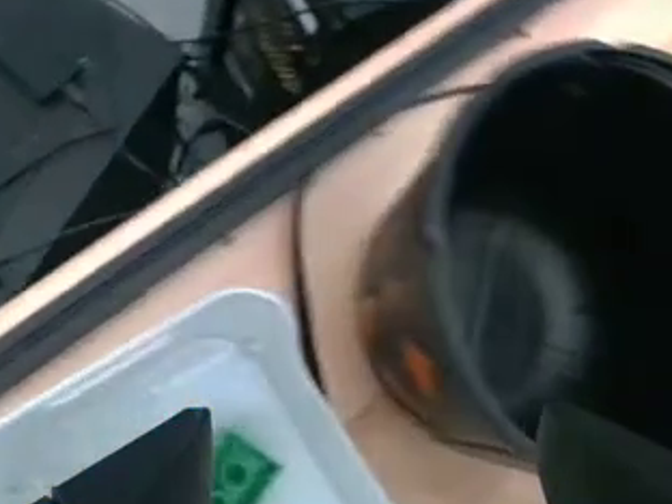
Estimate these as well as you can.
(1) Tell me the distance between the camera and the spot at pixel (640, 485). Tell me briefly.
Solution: 0.077 m.
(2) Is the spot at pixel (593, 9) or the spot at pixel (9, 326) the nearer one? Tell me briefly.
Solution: Should be the spot at pixel (9, 326).
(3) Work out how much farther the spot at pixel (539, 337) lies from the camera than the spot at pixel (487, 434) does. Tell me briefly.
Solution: About 0.144 m.
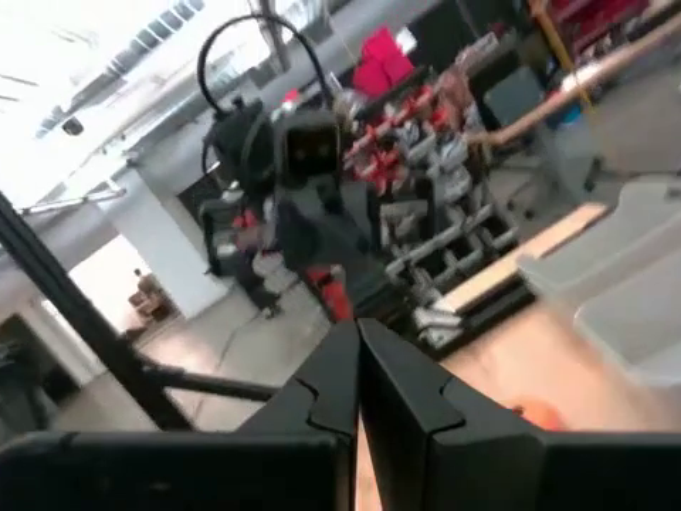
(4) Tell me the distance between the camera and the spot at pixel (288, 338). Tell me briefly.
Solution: 3.729 m.
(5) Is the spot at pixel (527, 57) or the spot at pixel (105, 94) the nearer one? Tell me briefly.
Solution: Should be the spot at pixel (527, 57).
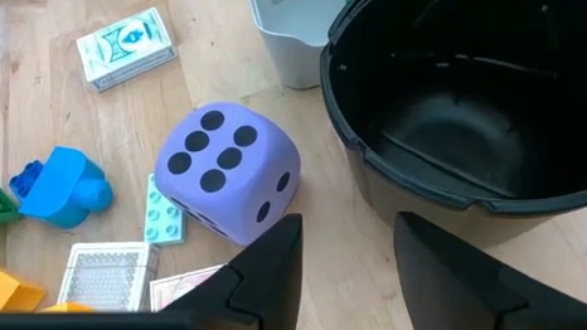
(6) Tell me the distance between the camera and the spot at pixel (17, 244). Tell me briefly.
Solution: 0.358 m.
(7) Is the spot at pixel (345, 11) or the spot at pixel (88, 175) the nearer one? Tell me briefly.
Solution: Should be the spot at pixel (345, 11).
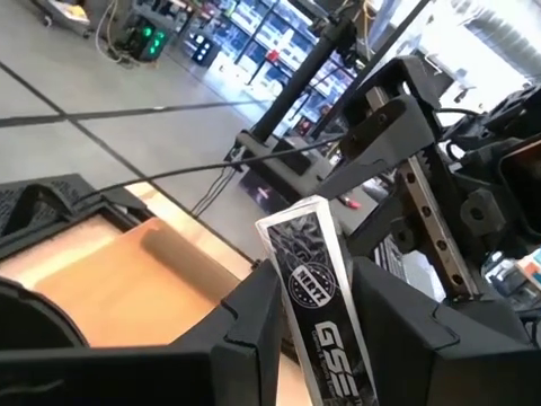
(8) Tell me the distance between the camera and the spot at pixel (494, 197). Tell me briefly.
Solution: 0.179 m.
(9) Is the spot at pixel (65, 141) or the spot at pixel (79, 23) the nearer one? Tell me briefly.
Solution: Should be the spot at pixel (65, 141).
